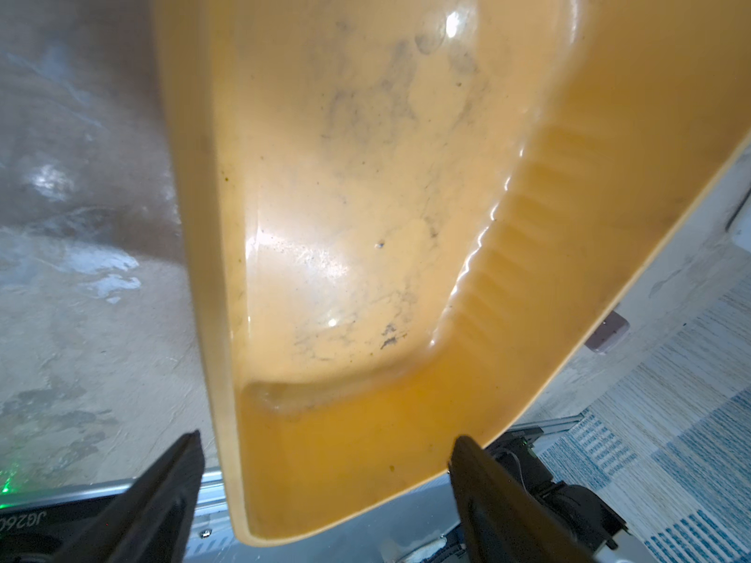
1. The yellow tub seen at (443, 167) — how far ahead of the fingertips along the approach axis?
80 mm.
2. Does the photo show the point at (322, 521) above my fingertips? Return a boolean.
False.
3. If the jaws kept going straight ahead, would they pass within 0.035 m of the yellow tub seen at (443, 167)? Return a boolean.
False
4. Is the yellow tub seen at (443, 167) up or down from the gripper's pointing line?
Up.
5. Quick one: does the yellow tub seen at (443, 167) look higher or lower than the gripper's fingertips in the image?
Higher.
